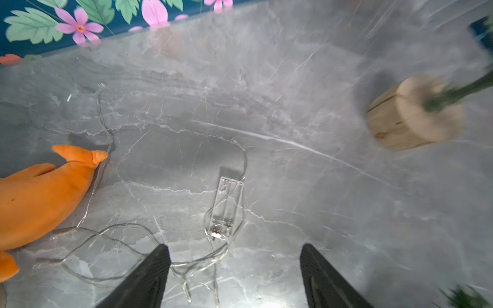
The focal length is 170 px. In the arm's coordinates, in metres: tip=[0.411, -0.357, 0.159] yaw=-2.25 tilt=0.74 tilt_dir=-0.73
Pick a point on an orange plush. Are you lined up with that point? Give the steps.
Orange plush: pixel (40, 197)
Where the gripper would land if it went straight down: (233, 225)
Error right in the image ≈ -0.219 m
Error up in the image ≈ 0.033 m
Image right, in the arm's axes = (cos(yaw), sin(yaw)) = (cos(-2.25), sin(-2.25)) = (-0.628, -0.778)
Image up, in the arm's axes = (-sin(yaw), cos(yaw)) = (0.778, -0.628)
Move = error right × image right + error up × image up = -0.219 × (-0.628, -0.778) + 0.033 × (0.778, -0.628) = (0.163, 0.150) m
Goal = tip + move = (0.411, -0.357) + (0.163, 0.150) = (0.574, -0.207) m
Distance to move = √(0.163² + 0.150²) = 0.222 m
Lined up (within 0.02 m)? 0.222 ≥ 0.02, so no
